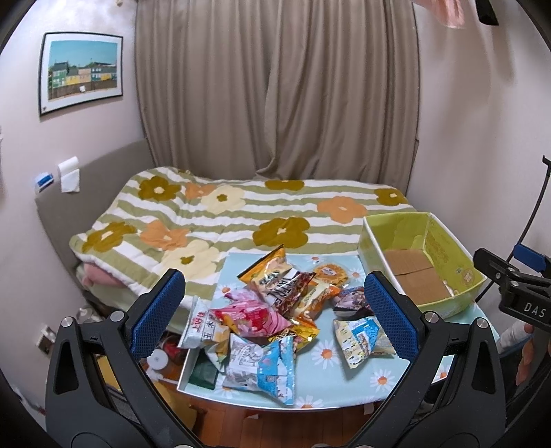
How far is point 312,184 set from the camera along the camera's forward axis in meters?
1.448

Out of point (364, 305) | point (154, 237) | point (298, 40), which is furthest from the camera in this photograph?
point (298, 40)

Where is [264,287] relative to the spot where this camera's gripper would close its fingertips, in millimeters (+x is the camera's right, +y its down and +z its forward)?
(-24, 114, 267)

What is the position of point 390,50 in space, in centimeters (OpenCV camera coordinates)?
(82.5, -116.9, 103.8)

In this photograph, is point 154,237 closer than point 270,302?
No

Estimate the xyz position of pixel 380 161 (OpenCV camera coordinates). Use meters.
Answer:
(0.801, -0.386, 1.465)

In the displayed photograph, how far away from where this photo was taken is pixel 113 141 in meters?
1.063

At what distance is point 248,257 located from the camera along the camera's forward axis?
61.4cm

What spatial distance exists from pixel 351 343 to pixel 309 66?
1.504 metres

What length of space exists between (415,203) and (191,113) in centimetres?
181.1

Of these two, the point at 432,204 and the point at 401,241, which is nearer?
the point at 401,241

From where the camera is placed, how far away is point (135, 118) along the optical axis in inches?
49.82

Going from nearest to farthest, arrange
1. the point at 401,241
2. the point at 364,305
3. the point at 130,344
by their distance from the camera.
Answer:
the point at 130,344 < the point at 364,305 < the point at 401,241

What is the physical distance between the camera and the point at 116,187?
3.495 feet

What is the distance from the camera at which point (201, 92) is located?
4.270 feet

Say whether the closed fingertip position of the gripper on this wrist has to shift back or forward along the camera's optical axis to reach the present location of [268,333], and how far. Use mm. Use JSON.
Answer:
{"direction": "forward", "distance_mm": 208}

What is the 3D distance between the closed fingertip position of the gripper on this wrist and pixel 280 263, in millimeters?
305

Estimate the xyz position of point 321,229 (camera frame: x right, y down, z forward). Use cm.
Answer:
(22.7, 8.9, 105.1)

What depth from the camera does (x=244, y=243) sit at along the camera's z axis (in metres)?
0.950

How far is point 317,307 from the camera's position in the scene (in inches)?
16.35

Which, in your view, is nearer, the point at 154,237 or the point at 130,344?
the point at 130,344

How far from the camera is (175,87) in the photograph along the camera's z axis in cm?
125.4

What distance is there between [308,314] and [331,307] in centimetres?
9.0

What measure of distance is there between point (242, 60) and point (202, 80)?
0.330m

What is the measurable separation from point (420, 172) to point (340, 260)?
46.67 inches

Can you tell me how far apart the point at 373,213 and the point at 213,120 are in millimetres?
1245

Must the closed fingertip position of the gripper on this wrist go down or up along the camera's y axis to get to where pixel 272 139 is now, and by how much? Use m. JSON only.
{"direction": "up", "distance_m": 0.511}
